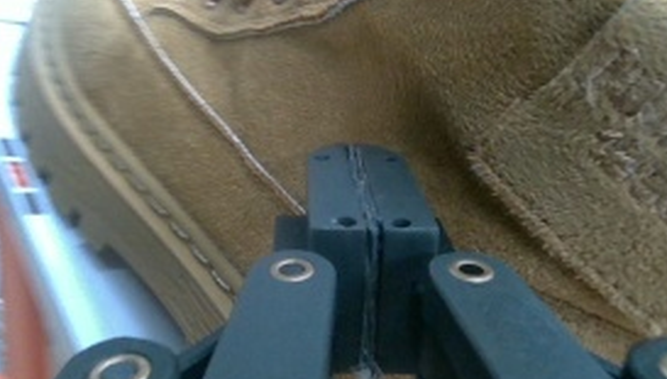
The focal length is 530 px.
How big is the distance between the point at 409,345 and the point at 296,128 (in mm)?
81

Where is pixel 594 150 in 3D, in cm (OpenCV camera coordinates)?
(5.9, -0.9, 12.1)

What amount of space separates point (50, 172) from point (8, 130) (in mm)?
27

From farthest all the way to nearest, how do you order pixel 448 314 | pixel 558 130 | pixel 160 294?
pixel 160 294 → pixel 558 130 → pixel 448 314

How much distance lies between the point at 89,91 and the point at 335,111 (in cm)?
8.3

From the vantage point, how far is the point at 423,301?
0.080 meters

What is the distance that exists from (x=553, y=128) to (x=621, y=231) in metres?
0.027

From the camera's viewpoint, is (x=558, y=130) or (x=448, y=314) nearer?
(x=448, y=314)

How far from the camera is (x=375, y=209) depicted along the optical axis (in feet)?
0.304

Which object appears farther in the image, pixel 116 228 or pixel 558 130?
pixel 116 228

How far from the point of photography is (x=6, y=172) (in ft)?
0.551

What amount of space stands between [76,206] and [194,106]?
0.049m

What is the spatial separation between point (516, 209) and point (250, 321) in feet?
0.276

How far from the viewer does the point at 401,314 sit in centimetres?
8.8

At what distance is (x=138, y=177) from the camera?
15.8cm

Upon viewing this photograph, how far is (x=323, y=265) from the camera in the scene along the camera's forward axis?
0.254 feet

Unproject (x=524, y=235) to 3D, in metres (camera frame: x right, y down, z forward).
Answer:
(0.046, 0.011, 0.128)

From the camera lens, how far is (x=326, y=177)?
104mm

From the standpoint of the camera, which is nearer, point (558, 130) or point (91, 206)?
point (558, 130)

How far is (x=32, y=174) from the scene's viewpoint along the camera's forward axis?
0.563 feet

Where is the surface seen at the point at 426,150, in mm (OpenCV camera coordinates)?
(23, -9, 130)

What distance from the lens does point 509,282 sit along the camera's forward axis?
0.074m

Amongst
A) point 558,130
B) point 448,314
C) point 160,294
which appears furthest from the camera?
point 160,294
